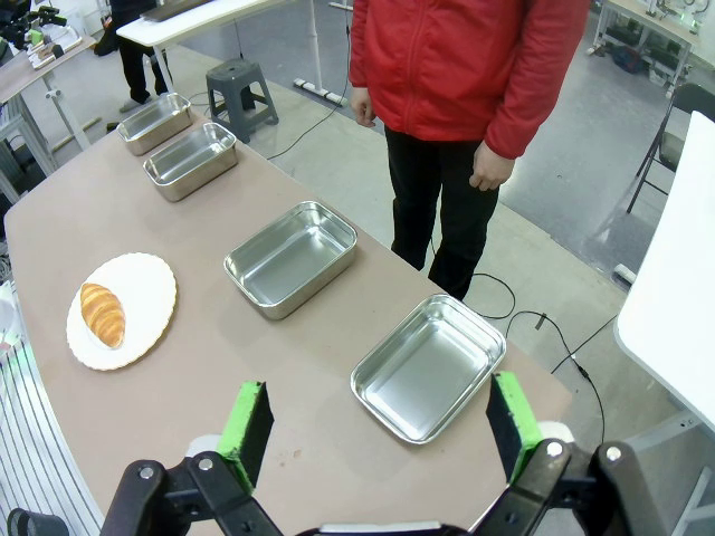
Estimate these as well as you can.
Q: Which lies at the greater depth: the spot at pixel 384,315 or the spot at pixel 273,35? Tell me briefly.
A: The spot at pixel 273,35 is deeper.
Q: how far is it the spot at pixel 569,225 to the spot at pixel 652,402
Tell me briefly.
A: approx 96 cm
Q: Which is closer: the spot at pixel 652,402, the spot at pixel 263,179? Tell me briefly.
A: The spot at pixel 263,179 is closer.
Q: Order the spot at pixel 552,197 and the spot at pixel 573,96 by distance to the camera: which is closest? Tell me briefly.
A: The spot at pixel 552,197 is nearer.
Q: depth from camera for the spot at pixel 569,225
Tell me briefly.
A: Approximately 182 cm.
